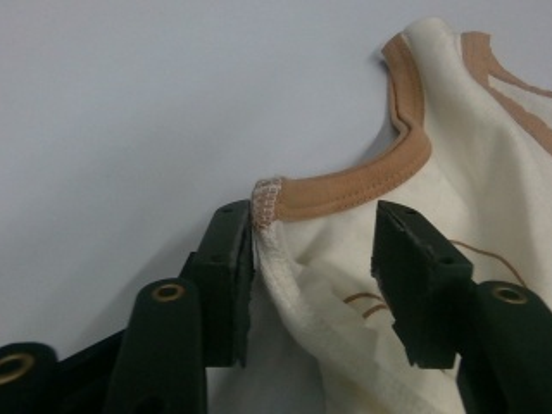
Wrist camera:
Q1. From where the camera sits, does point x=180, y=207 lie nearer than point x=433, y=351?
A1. no

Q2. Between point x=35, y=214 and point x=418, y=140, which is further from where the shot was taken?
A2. point x=418, y=140

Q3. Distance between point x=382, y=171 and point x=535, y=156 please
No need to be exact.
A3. 2 inches

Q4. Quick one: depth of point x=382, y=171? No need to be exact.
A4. 5 inches

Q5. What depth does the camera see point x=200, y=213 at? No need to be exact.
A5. 5 inches

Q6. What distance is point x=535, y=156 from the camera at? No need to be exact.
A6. 5 inches

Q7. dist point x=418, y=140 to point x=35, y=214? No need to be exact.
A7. 5 inches

